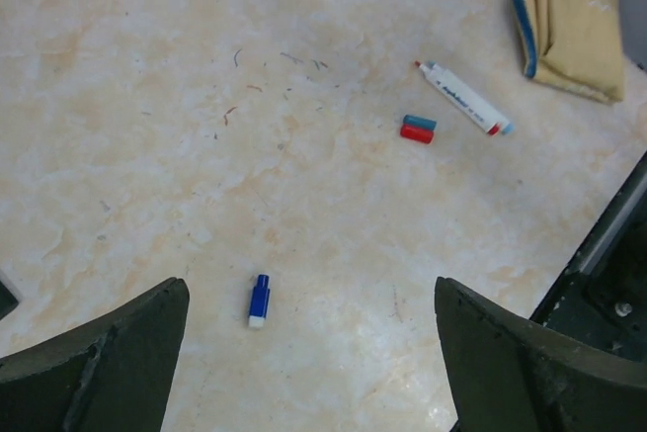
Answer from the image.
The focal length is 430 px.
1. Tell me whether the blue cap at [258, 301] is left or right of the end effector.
Measured against the claw, the blue cap at [258, 301] lies left.
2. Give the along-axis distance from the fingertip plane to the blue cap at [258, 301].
Projected onto the approach axis, the distance from the fingertips to the blue cap at [258, 301] comes to 87mm.
